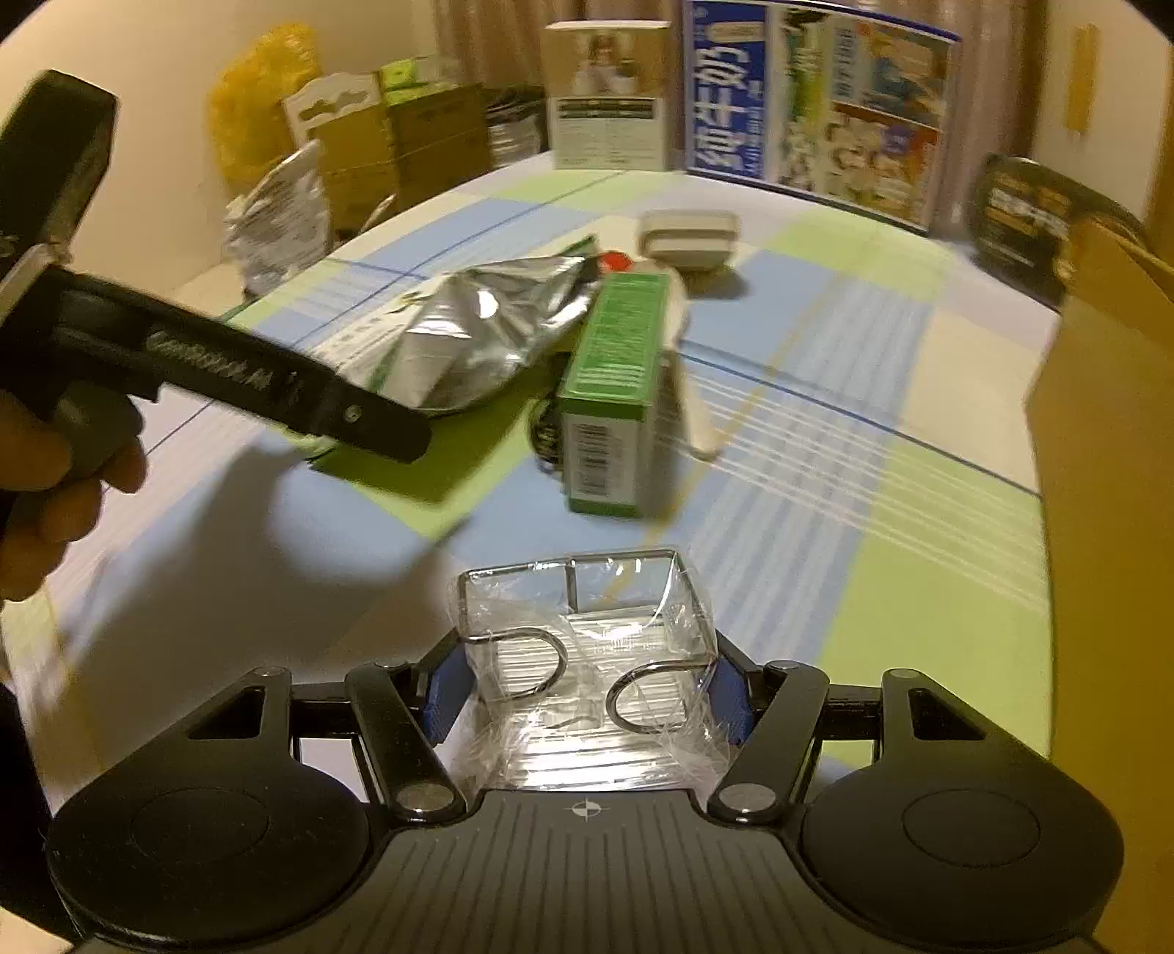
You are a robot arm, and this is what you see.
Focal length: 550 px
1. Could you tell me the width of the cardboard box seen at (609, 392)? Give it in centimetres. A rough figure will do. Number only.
3
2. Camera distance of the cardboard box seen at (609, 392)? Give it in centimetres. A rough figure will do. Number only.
18
